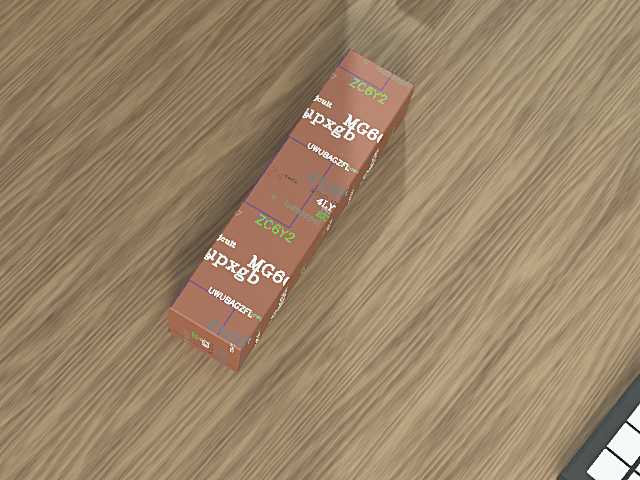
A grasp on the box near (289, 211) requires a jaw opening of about 1.9 inches.
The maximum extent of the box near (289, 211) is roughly 7.6 inches.
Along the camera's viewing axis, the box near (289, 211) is 28.9 inches out.
